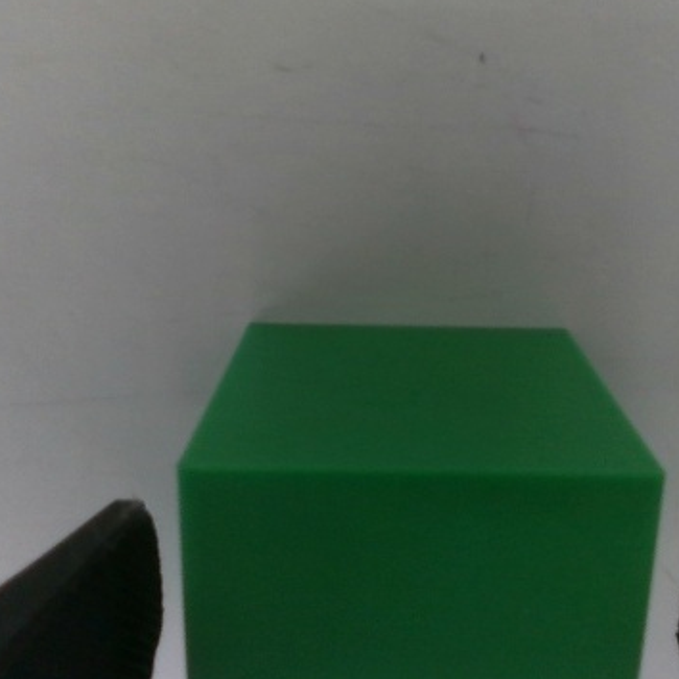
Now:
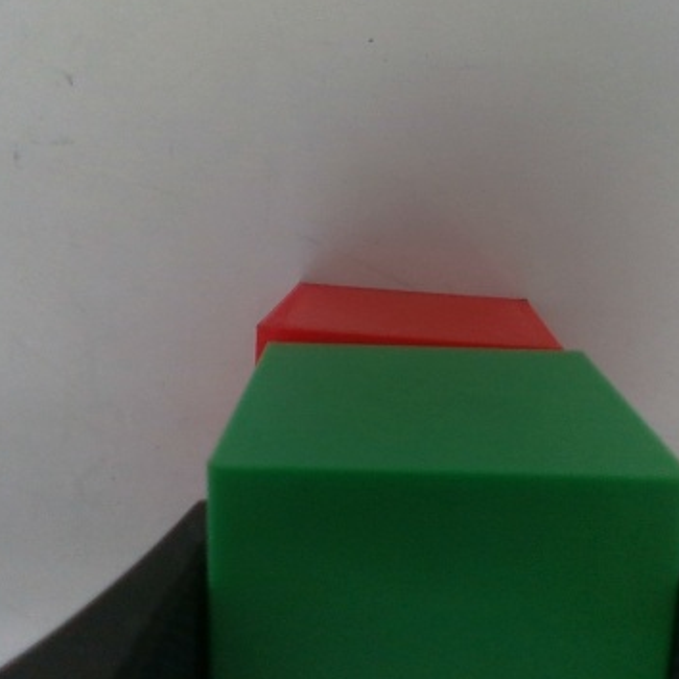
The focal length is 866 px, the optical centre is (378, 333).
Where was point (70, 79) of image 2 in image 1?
out of view
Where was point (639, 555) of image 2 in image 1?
on the gripper
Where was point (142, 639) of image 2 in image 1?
on the gripper
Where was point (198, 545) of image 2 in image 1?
on the gripper
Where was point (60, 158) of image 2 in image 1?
out of view
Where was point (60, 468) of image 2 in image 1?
out of view
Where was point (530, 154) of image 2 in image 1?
out of view
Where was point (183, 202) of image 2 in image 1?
out of view
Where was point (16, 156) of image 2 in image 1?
out of view
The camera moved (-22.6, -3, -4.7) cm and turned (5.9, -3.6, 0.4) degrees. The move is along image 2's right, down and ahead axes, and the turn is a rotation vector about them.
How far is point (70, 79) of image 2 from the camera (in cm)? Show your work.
Match in image 1: out of view, so can't triangulate
Estimated depth ≈ 17.7 cm
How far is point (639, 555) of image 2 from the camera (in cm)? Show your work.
Match in image 1: it moves with the camera, so can't triangulate
Estimated depth ≈ 9.8 cm
